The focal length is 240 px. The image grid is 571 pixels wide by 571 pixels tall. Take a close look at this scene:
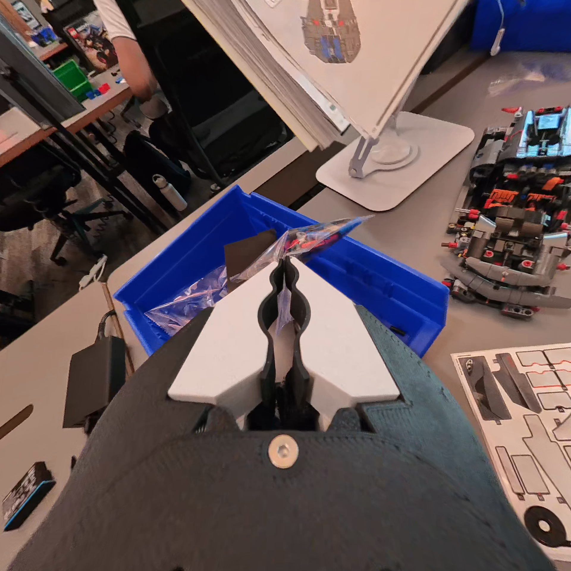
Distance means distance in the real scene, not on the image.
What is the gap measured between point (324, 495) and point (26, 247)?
10.721 ft

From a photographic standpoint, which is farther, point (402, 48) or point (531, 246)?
point (531, 246)

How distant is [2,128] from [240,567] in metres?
2.031

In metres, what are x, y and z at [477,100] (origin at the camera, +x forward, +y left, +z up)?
(0.427, -0.342, 0.330)

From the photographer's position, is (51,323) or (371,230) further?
(51,323)

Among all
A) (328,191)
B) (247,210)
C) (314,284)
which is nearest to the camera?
(314,284)

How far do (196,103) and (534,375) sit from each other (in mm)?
1234

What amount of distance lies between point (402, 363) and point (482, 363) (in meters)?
0.242

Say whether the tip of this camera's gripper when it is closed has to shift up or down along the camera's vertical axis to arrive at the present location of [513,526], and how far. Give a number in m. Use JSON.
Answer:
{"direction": "down", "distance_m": 0.059}

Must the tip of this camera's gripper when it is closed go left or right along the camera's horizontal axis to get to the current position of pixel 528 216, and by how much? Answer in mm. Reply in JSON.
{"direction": "right", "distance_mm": 260}

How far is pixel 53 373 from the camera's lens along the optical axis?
0.383 metres

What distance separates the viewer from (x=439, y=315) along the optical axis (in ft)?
0.695

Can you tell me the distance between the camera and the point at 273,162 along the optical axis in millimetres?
505

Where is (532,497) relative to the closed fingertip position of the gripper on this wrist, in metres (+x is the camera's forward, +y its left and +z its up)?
(0.039, -0.196, -0.184)

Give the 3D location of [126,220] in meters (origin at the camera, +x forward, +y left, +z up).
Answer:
(1.961, 1.299, 0.532)

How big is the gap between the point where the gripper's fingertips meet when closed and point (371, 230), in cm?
25.0

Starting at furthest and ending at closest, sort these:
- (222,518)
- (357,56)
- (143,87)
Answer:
1. (143,87)
2. (357,56)
3. (222,518)

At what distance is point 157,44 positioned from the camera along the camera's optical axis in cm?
74.6

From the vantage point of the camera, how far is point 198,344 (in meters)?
0.079

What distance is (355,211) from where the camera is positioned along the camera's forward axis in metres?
0.382

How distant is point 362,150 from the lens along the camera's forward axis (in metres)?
0.357

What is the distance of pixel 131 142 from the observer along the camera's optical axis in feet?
5.318

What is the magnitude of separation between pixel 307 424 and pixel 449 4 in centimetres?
37.8

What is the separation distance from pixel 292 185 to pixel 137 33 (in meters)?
0.751

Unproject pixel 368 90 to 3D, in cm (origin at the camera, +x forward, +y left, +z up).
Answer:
(19.2, -6.6, 15.6)

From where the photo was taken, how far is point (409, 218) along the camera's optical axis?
347mm

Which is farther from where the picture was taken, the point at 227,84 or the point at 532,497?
the point at 227,84
